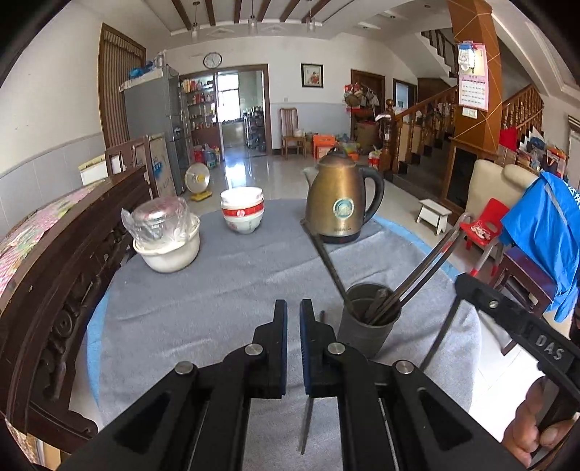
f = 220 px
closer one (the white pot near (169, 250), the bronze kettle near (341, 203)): The white pot
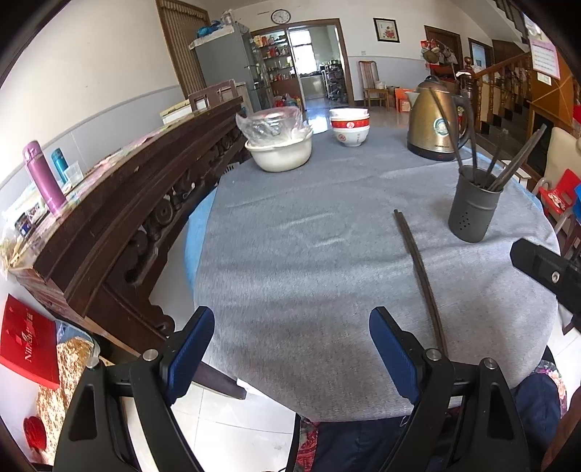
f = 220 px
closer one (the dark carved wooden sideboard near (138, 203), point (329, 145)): The dark carved wooden sideboard near (138, 203)
